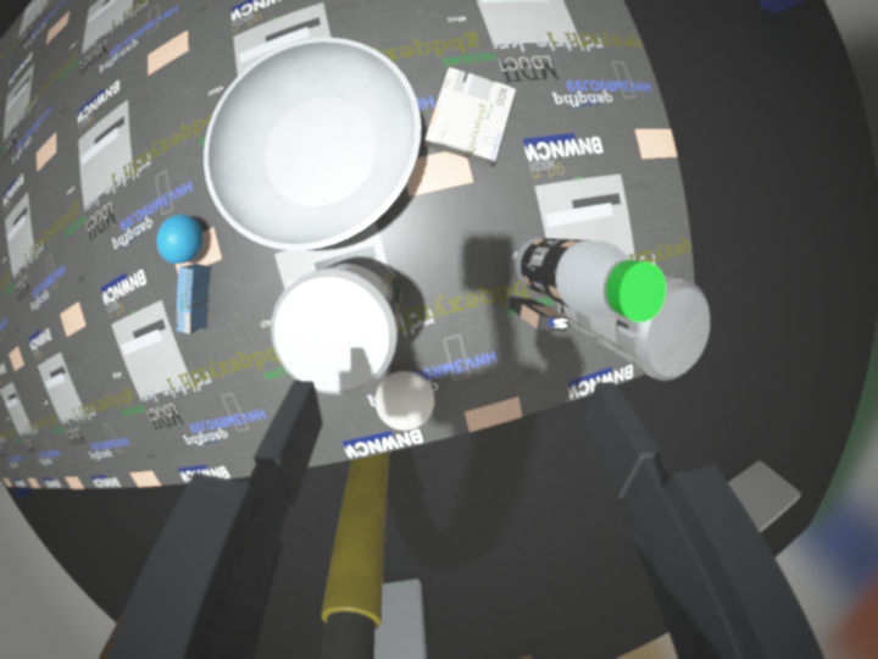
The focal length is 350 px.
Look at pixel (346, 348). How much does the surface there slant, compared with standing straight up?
Approximately 90 degrees

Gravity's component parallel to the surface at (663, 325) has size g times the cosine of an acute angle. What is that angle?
Approximately 90 degrees

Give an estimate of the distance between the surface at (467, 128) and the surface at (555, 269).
Approximately 12.9 cm

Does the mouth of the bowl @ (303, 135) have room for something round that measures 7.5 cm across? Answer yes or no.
Yes

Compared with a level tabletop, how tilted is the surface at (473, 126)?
Approximately 0 degrees

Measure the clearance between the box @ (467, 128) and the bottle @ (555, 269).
Approximately 7.1 cm

